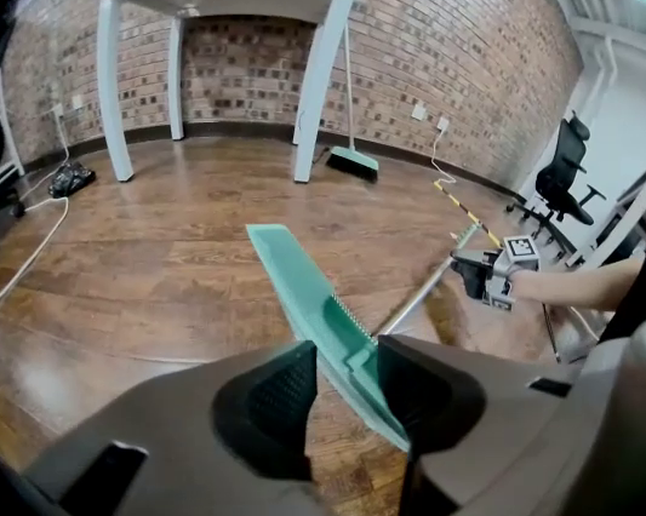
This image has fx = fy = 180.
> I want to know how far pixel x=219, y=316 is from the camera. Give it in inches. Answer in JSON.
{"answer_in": 11.5}
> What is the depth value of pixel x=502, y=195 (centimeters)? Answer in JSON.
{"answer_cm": 148.8}
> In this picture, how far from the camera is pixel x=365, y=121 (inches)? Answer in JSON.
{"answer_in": 37.2}
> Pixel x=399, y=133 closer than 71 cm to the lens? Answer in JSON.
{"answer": false}
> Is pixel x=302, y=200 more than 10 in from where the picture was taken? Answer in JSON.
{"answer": true}
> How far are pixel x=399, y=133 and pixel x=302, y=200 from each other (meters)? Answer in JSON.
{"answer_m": 0.987}
